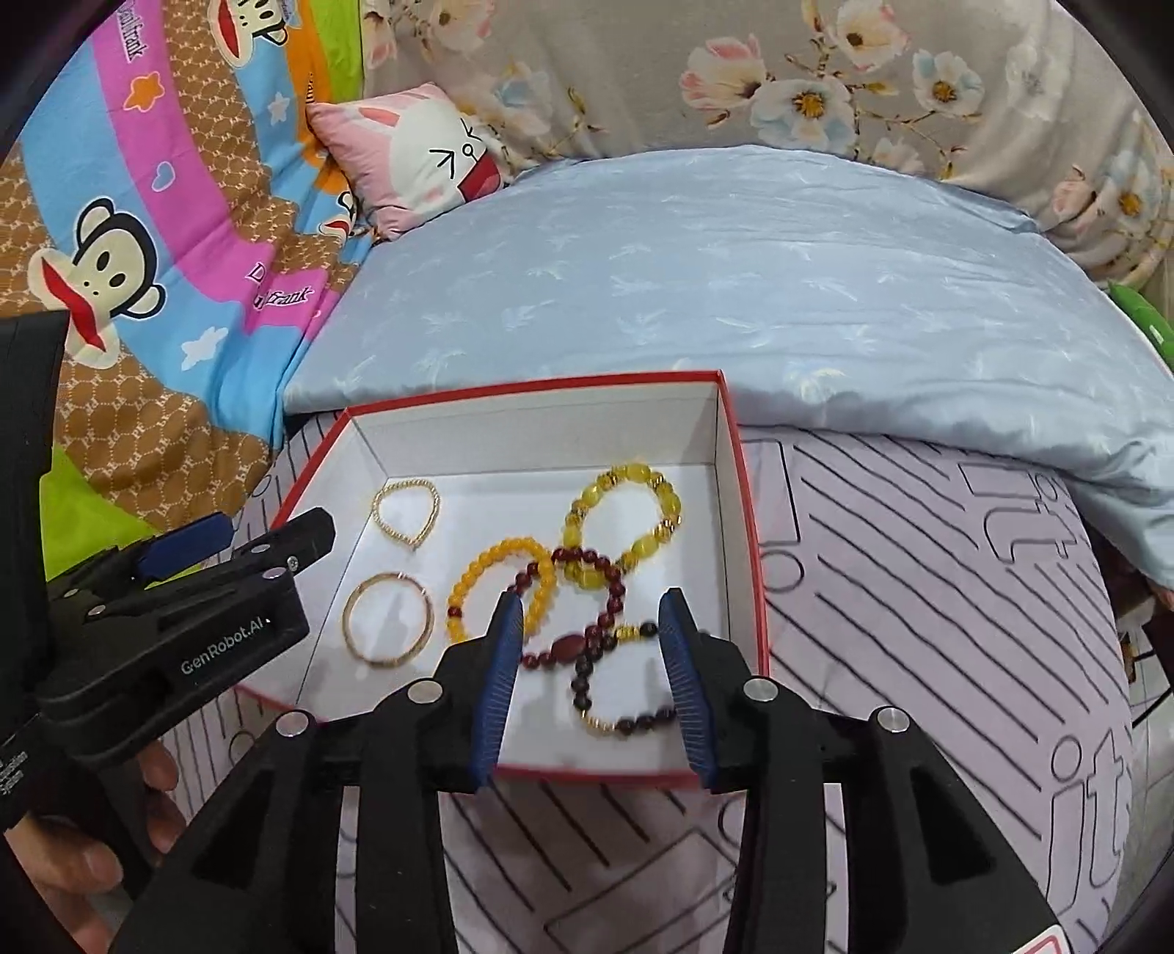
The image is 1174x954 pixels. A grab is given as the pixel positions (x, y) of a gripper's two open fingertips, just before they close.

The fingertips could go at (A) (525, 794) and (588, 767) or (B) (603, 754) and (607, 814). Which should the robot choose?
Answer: B

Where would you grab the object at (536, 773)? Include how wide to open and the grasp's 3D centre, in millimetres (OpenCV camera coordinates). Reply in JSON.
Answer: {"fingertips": [[599, 820], [603, 748]], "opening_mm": 26, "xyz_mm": [4, 95, 128]}

